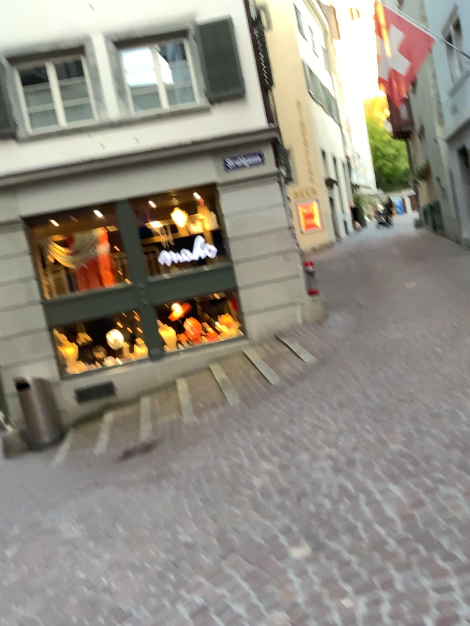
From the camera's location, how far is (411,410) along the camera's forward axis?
4.45 metres

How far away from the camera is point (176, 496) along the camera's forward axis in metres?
4.25

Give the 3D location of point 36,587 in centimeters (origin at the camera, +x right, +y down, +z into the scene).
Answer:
(-128, 183, 342)

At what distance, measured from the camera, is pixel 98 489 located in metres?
4.97

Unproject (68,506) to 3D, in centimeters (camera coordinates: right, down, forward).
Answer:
(-149, 181, 474)

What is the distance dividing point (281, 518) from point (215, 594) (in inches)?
29.3

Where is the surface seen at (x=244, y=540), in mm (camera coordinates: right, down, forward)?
(66, 1400, 3133)

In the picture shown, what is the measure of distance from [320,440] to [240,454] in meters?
0.79

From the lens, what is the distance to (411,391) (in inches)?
194

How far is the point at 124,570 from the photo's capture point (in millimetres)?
3246

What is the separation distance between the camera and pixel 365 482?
341cm

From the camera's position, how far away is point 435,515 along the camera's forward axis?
2.75 m

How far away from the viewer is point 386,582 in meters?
2.35

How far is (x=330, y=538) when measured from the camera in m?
2.86
